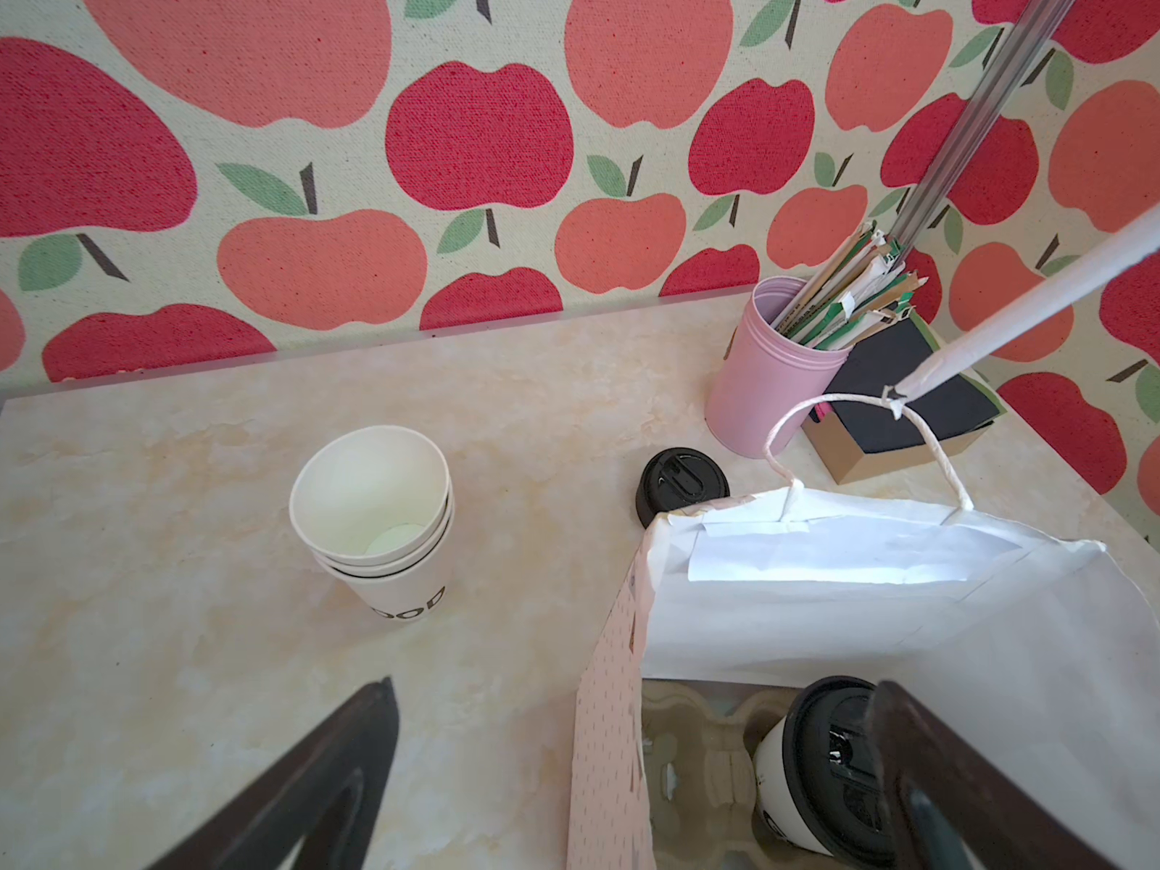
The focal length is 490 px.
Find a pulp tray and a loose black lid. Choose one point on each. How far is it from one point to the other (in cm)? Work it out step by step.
Pulp tray: at (697, 752), depth ~ 34.7 cm
Loose black lid: at (679, 479), depth ~ 46.7 cm
Offset across the image ~ 17.0 cm
Depth offset = 46.7 - 34.7 = 12.0 cm
Straight-line distance = sqrt(offset across the image**2 + depth offset**2) = sqrt(17.0**2 + 12.0**2) = 20.8 cm
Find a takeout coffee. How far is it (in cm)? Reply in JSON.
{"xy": [788, 776], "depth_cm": 27.7}
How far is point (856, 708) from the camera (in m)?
0.287
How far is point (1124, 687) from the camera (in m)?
0.204
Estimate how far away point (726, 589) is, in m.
0.245
